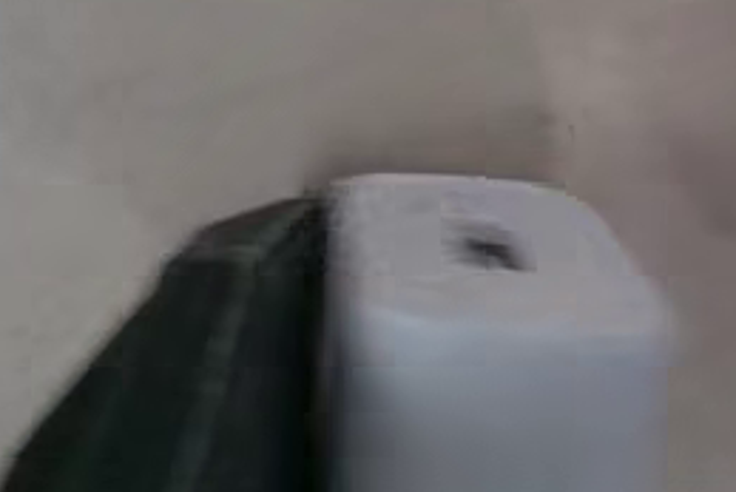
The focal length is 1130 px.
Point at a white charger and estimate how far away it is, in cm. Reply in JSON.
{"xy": [501, 339], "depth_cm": 8.1}
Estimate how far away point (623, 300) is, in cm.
8.6
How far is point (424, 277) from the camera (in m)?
0.09
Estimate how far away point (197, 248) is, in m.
0.08
